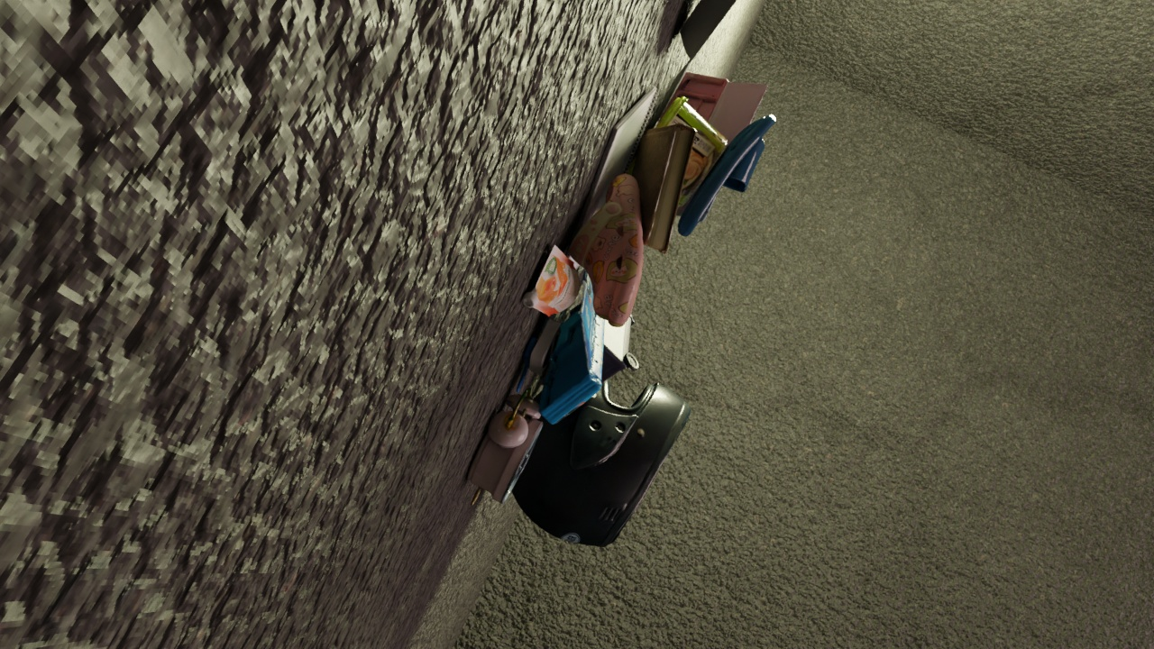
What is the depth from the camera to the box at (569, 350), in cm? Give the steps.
Opposite edges: (587, 275), (546, 422)
Physical size across the view ≈ 21.0 cm
Apparent size = sqrt((587 - 546)^2 + (422 - 275)^2) = 153 px
Focal length ≈ 830 px
Depth = focal length * physical size / apparent size = 830 * 21.0 / 153 = 113.9 cm
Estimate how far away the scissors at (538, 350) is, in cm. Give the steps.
Opposite edges: (550, 318), (524, 390)
Physical size across the view ≈ 10.1 cm
Apparent size = sqrt((550 - 524)^2 + (390 - 318)^2) = 77 px
Depth = focal length * physical size / apparent size = 830 * 10.1 / 77 = 108.9 cm
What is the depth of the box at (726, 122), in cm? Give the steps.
Opposite edges: (766, 87), (676, 204)
Physical size across the view ≈ 23.2 cm
Apparent size = sqrt((766 - 676)^2 + (204 - 87)^2) = 148 px
Depth = focal length * physical size / apparent size = 830 * 23.2 / 148 = 130.1 cm
